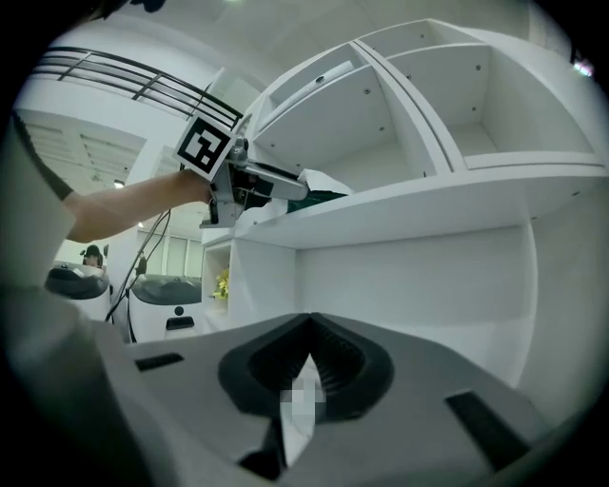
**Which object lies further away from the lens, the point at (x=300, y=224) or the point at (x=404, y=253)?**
the point at (x=404, y=253)

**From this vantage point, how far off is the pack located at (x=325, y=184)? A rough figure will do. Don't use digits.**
two hundred thirty-four millimetres

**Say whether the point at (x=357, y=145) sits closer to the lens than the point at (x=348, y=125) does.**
no

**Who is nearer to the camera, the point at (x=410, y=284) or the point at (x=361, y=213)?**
the point at (x=361, y=213)

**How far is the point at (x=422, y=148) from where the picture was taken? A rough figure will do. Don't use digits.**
one hundred thirty-two millimetres

